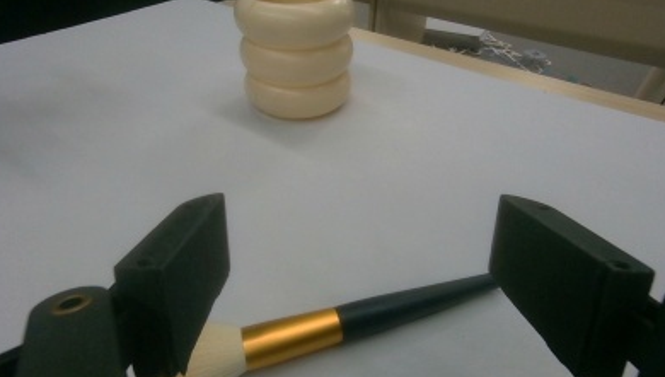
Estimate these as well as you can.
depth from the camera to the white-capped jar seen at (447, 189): not in frame
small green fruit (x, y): small green fruit not visible
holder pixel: (295, 50)
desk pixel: (442, 179)
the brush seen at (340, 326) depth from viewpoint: 18 centimeters
